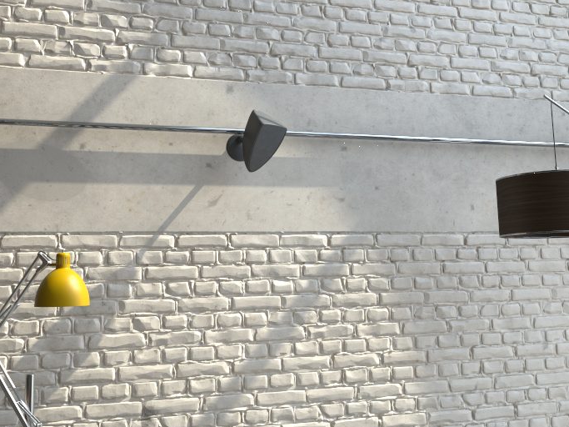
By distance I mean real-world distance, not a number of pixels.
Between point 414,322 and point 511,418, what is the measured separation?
0.77 m

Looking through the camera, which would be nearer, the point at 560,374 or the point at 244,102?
the point at 244,102

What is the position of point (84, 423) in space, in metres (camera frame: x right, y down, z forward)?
(-0.91, 0.95, 3.41)

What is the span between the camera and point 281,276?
3.77 metres

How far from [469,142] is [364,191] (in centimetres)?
70

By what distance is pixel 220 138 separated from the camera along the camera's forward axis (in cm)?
373

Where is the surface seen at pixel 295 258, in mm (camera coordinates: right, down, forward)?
(54, 231, 3804)

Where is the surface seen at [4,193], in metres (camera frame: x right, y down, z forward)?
(-1.29, -0.09, 3.37)

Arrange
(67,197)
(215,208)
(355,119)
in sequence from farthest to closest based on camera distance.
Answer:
(355,119) → (215,208) → (67,197)

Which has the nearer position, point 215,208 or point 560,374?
point 215,208

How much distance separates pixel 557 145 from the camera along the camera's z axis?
14.2 ft

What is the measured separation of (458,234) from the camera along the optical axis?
4137 millimetres

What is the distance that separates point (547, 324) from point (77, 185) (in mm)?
2701

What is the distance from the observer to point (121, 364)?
3483 millimetres

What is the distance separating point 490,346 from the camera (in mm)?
4128

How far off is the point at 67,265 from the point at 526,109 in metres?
2.87

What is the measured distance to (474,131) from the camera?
4.23 metres

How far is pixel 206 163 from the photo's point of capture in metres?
3.69

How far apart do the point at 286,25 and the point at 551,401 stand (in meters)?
2.55

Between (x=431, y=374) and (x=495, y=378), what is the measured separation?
395 millimetres

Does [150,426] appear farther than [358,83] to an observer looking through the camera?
No

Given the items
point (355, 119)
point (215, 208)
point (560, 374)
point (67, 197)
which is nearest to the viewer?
point (67, 197)

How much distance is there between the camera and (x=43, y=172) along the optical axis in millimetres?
3432
